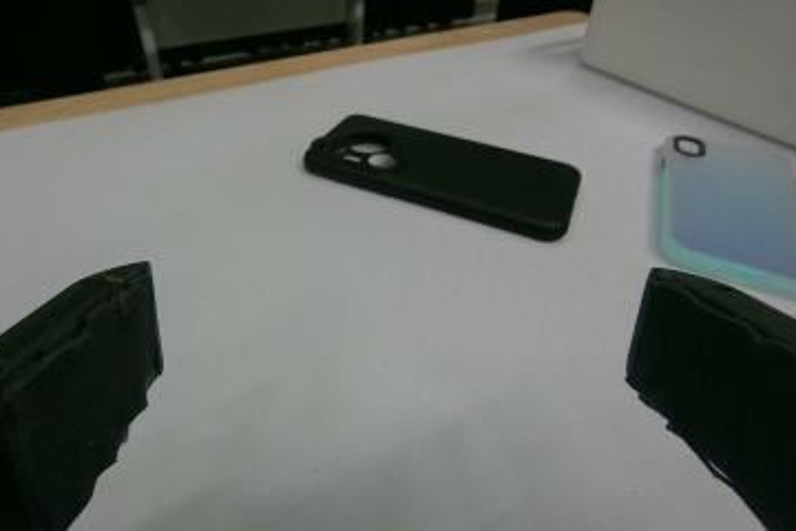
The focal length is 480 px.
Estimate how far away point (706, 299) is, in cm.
7.5
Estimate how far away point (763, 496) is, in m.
0.07
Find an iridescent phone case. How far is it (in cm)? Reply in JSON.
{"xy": [737, 235], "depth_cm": 26.9}
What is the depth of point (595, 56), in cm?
44.0
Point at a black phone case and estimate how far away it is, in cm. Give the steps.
Position in the image: (507, 189)
Edges: (327, 137), (571, 207)
Apparent size = sqrt((571 - 327)^2 + (207 - 137)^2) = 254 px
Actual size ≈ 15.6 cm
Distance = focal length * actual size / apparent size = 480 * 15.6 / 254 = 29.5 cm
